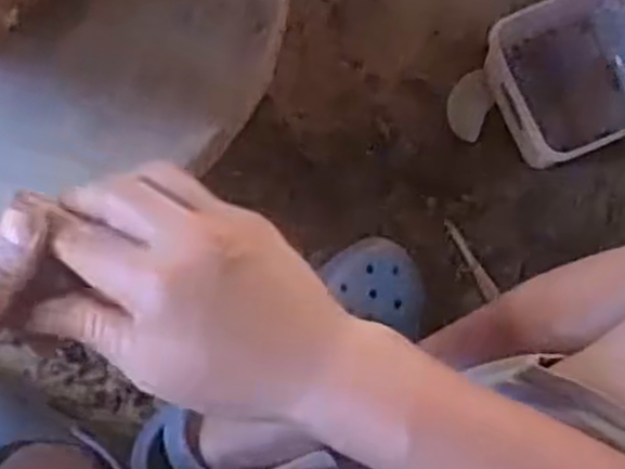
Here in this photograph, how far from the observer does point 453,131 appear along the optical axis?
79.1cm

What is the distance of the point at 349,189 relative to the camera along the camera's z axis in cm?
81.4

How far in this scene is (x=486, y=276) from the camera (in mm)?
794

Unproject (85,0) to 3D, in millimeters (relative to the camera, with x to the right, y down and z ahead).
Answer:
(-127, -134, 537)

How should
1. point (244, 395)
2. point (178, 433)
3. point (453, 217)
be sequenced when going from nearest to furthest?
point (244, 395)
point (178, 433)
point (453, 217)

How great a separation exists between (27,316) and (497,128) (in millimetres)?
492

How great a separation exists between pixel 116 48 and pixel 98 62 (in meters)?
0.013

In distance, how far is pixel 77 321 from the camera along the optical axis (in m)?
0.408

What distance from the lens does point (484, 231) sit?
0.786 m

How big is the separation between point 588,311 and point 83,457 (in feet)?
1.325

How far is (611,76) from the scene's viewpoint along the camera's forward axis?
74.7cm

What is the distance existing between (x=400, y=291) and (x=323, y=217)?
121 millimetres

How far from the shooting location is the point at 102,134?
0.545 metres

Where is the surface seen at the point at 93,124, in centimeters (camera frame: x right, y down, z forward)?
(-12.5, -6.4, 54.4)

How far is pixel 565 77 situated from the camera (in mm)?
777

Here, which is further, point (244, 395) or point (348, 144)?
point (348, 144)

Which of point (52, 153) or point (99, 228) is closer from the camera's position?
point (99, 228)

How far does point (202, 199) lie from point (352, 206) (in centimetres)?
40.8

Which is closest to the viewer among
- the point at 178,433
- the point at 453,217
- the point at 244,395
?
the point at 244,395

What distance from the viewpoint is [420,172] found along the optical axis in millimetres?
798

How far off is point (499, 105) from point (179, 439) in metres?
0.404

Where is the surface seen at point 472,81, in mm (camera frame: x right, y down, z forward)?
(151, -143, 800)
